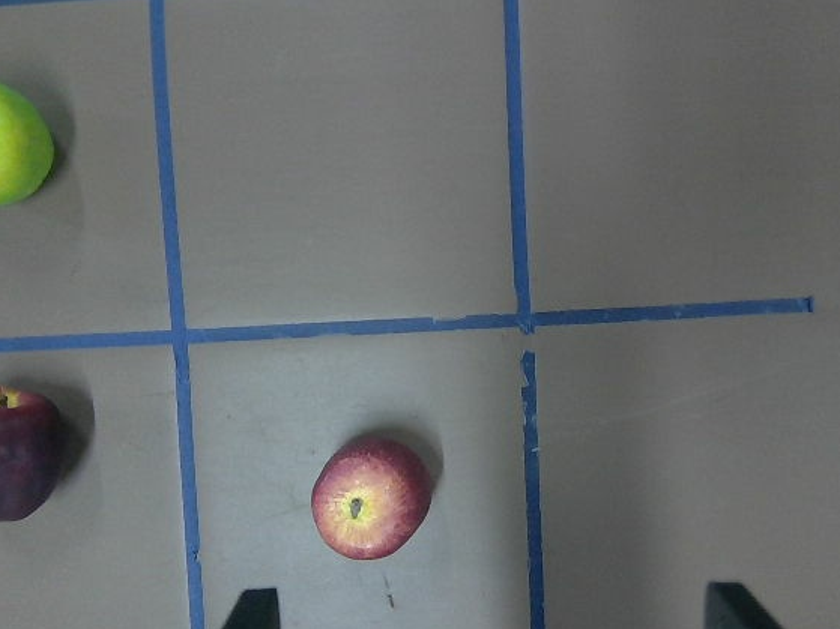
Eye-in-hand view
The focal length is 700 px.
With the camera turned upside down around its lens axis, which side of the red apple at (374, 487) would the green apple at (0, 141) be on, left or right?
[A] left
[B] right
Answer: [B]
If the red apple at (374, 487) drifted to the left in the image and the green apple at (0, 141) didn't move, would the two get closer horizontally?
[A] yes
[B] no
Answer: [A]
